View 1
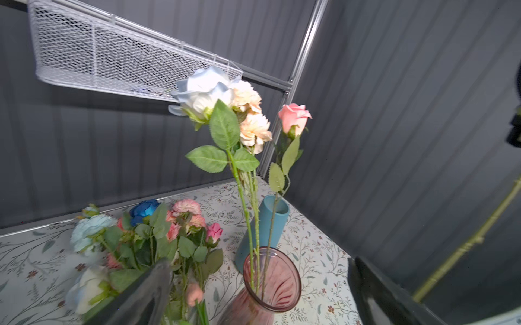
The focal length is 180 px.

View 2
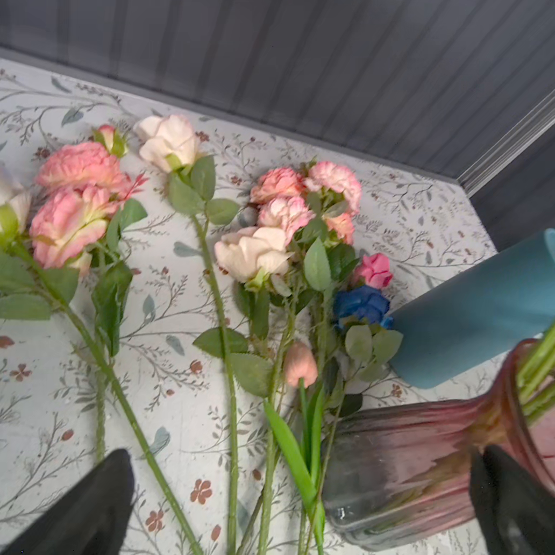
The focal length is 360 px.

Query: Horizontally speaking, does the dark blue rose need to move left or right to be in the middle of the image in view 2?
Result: Left.
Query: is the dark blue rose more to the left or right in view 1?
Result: Left.
